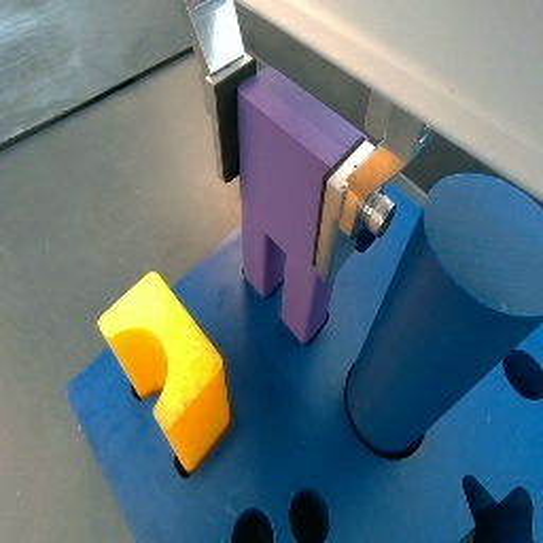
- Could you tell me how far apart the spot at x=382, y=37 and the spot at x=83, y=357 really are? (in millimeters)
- The distance is about 240 mm.
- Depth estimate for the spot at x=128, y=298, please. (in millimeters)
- Somewhere near 139 mm.
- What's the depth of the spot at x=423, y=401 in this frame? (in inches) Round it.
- The camera is 5 in from the spot at x=423, y=401.
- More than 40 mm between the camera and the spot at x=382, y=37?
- Yes
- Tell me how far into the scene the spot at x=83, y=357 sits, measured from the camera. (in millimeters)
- Approximately 233 mm.
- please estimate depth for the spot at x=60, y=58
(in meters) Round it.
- The camera is 0.35 m from the spot at x=60, y=58.
